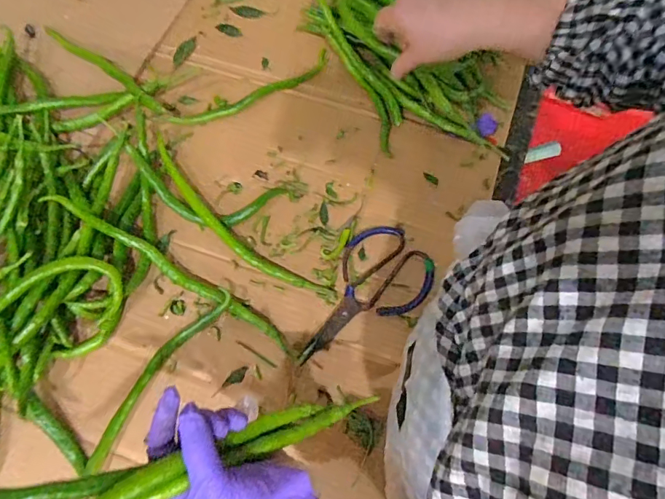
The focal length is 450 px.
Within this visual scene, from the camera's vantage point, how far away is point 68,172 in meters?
0.53

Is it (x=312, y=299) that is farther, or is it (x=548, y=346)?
(x=312, y=299)

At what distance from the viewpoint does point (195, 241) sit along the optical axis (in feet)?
1.77

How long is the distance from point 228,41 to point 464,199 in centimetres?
40.5

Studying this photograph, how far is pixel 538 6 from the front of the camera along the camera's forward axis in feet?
1.31

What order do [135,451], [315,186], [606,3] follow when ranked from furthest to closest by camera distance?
[315,186] → [135,451] → [606,3]

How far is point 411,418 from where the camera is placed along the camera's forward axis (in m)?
0.34

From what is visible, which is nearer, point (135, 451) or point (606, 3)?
point (606, 3)

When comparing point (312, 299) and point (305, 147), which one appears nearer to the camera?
point (312, 299)

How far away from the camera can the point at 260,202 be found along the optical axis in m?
0.56

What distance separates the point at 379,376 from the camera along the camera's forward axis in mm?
490

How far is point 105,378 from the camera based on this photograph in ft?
1.58

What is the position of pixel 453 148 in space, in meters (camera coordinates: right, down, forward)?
(0.154, -0.130, 0.587)

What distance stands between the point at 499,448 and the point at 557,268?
90 millimetres

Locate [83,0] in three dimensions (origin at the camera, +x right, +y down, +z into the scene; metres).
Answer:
(-0.377, -0.377, 0.663)

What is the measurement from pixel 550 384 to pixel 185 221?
447 millimetres

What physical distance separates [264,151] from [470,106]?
0.880ft

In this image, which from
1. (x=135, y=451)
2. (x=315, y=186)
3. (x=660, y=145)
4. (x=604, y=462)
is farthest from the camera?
(x=315, y=186)

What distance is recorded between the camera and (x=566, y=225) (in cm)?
22.8

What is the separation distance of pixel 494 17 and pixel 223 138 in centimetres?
34.4

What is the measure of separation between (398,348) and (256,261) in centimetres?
18.7

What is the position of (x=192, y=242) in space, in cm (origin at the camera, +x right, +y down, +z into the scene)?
(-16.9, -0.9, 53.7)

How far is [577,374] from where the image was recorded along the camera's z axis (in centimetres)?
19.7
